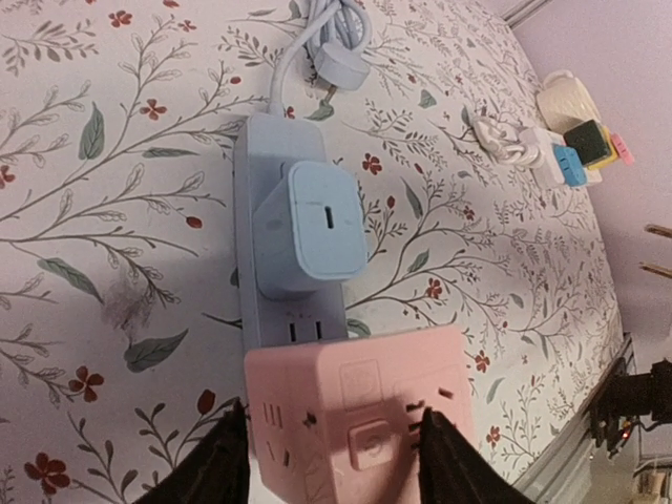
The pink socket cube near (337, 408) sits 1.5 centimeters from the gripper's fingertips.
